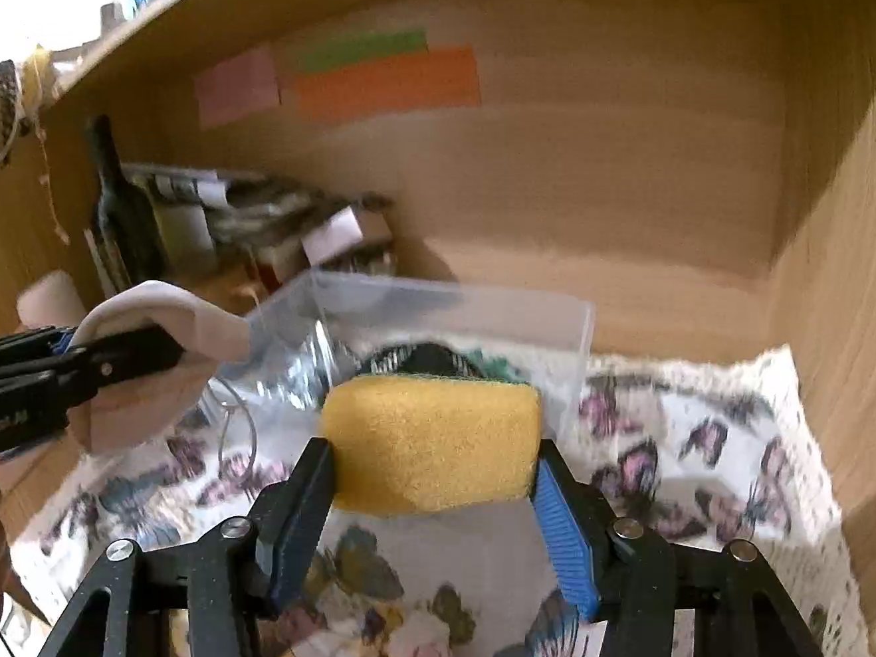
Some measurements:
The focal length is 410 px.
<question>If paint floods the photo upward from the bottom, does the yellow sponge stay clear of it longer than the dark bottle @ [124, 209]?</question>
<answer>no</answer>
<question>Plotting raw top-origin pixel (x, y) centers on a standard y-up chart, which point sits nearer the chart's top, the yellow sponge or the dark bottle @ [124, 209]?</question>
<answer>the yellow sponge</answer>
<question>To give the yellow sponge more sideways clearance from the dark bottle @ [124, 209], which way should the yellow sponge be slid in the image, right or left?</question>
<answer>right</answer>
<question>Would the butterfly-print cloth @ [704, 452] mostly fit inside a crop of the image's right half?</question>
<answer>yes</answer>
<question>In a re-render with exponential distance fog, which would show weaker contrast, the dark bottle @ [124, 209] or the yellow sponge?</question>
<answer>the dark bottle</answer>
<question>Suppose the picture is reflected across a vertical line. Would the yellow sponge then sit to the right or left of the dark bottle @ [124, 209]?</question>
<answer>left</answer>
